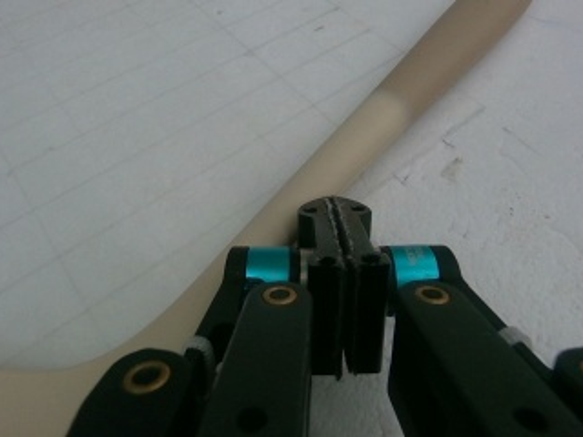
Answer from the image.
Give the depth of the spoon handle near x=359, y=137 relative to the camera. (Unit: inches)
4.3
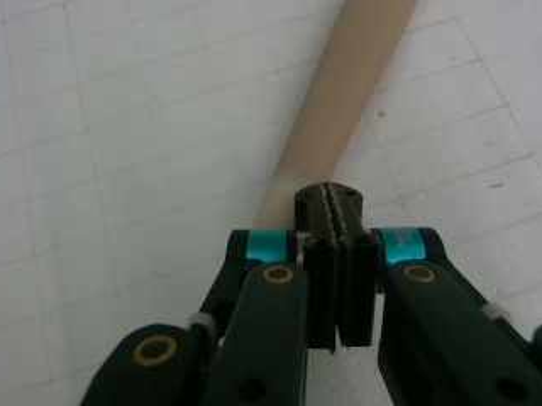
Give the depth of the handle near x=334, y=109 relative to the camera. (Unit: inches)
4.2
